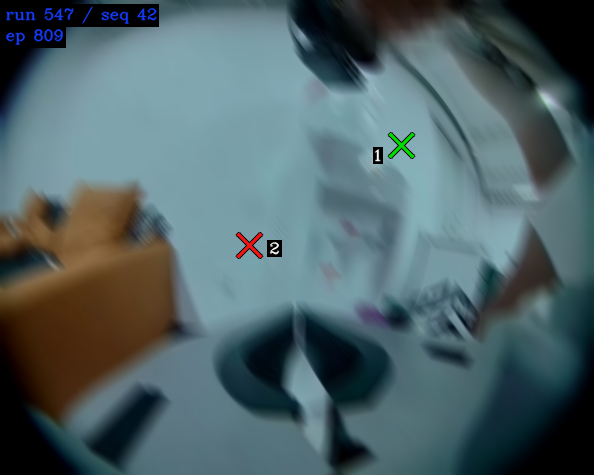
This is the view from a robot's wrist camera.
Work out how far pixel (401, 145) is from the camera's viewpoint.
about 26.9 inches
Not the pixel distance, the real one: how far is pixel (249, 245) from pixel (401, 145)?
about 42.6 inches
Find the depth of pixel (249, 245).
about 21.2 inches
